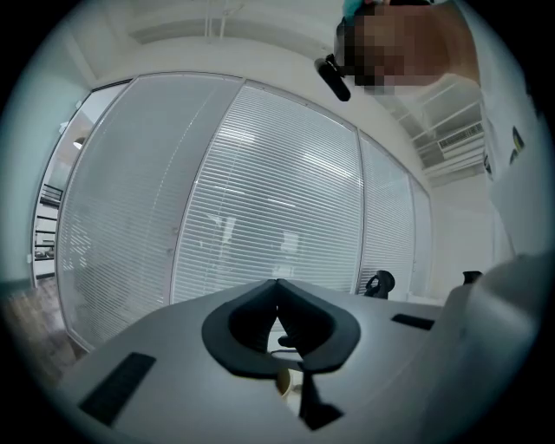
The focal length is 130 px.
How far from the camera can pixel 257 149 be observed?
67.4 centimetres

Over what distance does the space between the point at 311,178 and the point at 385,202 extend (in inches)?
32.79

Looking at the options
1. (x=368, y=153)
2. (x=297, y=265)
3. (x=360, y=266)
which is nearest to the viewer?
(x=297, y=265)

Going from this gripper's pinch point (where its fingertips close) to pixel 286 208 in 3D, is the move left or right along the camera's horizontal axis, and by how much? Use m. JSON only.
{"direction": "right", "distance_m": 0.041}

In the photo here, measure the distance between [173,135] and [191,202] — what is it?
0.417m

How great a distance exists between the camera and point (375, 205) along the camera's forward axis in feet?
3.083

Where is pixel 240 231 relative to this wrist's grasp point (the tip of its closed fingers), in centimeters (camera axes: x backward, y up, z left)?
(-48.3, 0.1, 17.8)

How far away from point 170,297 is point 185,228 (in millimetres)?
324

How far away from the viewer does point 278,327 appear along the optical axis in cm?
54.9

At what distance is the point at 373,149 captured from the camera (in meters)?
1.077

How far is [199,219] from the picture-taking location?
53.9 cm

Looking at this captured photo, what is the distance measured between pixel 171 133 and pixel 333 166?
3.378ft

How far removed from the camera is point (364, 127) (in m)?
1.079

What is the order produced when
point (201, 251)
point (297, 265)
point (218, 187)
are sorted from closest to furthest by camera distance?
point (201, 251) < point (218, 187) < point (297, 265)

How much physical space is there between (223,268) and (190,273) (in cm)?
15.2

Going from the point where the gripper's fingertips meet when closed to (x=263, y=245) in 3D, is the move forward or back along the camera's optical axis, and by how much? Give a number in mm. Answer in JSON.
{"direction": "forward", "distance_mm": 506}

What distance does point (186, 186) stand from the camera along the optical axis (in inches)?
20.83

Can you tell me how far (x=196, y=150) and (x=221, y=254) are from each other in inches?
21.15

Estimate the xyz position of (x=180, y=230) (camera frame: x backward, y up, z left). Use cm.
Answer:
(-50.2, -4.6, 42.6)

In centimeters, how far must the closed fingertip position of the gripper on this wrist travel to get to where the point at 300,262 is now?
59.2

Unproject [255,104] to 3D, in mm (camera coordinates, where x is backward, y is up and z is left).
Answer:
(-715, 789, 149)

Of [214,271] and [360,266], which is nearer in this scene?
[214,271]

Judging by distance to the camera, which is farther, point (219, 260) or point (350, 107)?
point (350, 107)

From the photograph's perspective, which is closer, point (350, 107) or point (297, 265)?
point (297, 265)

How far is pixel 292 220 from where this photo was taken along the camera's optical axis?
682 mm

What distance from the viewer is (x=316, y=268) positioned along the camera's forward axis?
689 millimetres

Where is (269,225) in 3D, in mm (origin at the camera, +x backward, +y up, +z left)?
(-639, -29, 39)
